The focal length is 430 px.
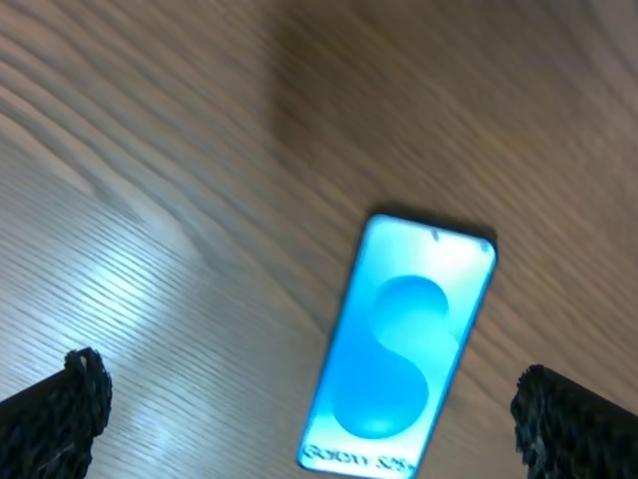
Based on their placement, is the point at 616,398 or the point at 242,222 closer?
the point at 242,222

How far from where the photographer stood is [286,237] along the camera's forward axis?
0.723 ft

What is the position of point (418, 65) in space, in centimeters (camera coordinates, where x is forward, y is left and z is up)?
(20.8, -4.8, 8.4)

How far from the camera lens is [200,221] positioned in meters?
0.213

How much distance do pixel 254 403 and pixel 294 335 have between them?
0.047m

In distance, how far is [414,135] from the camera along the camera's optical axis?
0.216m

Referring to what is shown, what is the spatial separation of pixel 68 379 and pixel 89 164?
0.465ft

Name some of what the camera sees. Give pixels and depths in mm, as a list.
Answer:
- phone (378, 379): 238 mm

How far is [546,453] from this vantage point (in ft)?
0.282

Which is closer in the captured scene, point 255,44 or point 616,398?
point 255,44

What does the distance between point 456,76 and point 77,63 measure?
6.92 inches

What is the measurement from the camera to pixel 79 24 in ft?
0.605

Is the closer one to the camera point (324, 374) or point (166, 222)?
point (166, 222)

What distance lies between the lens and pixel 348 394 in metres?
0.238

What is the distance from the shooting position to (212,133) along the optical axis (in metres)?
0.203

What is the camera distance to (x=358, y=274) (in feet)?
0.726

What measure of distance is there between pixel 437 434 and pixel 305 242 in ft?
0.486

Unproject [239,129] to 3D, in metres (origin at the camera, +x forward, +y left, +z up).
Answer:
(0.204, 0.038, 0.052)
